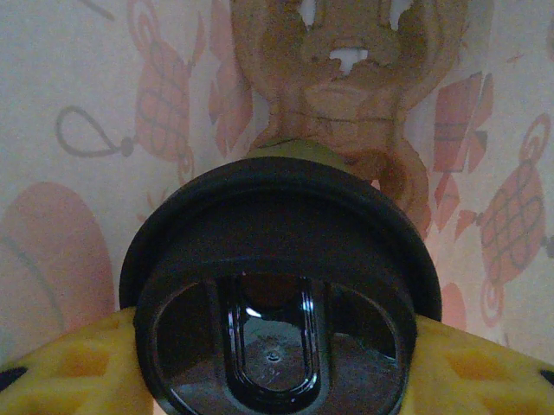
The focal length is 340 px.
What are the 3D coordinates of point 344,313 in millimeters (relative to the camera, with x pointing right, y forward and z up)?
(14, 75, -24)

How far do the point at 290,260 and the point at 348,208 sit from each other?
0.081 feet

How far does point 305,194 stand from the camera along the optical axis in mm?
81

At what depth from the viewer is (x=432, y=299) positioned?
88 mm

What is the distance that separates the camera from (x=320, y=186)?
0.259ft

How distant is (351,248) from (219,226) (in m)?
0.029

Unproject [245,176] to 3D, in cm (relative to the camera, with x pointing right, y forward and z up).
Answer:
(-0.8, 7.9, 0.6)

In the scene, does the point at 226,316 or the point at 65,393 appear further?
the point at 226,316

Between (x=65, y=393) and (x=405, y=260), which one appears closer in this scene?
(x=65, y=393)

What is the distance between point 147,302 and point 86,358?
18mm

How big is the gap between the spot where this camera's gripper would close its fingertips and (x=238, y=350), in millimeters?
15

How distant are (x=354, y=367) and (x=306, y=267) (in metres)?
0.032

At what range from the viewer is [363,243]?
7.5 cm

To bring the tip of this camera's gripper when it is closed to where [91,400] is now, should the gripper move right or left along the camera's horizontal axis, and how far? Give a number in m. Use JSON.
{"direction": "left", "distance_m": 0.031}

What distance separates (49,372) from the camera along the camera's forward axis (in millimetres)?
64

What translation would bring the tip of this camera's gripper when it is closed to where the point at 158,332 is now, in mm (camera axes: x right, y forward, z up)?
(-28, -17, 6)

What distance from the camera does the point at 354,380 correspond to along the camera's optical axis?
79 millimetres

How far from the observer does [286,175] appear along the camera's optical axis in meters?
0.079

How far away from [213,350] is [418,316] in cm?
5.3

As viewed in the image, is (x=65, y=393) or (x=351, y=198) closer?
(x=65, y=393)

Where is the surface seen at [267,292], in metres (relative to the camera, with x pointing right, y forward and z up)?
(-0.003, 0.081, -0.021)

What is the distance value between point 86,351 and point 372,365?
0.063 meters

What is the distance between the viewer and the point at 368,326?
74 mm

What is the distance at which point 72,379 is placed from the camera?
6.1 cm
